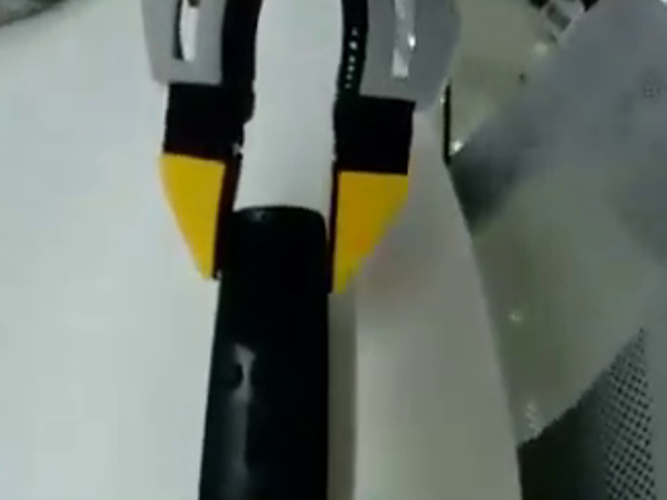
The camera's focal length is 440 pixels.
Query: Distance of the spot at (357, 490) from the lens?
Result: around 0.138 meters
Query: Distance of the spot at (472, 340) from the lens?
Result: around 0.183 meters
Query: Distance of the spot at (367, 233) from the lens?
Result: around 0.144 meters
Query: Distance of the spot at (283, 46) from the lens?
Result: around 0.347 meters
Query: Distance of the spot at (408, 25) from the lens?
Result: around 0.114 meters
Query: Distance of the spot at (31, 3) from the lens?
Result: around 0.395 meters
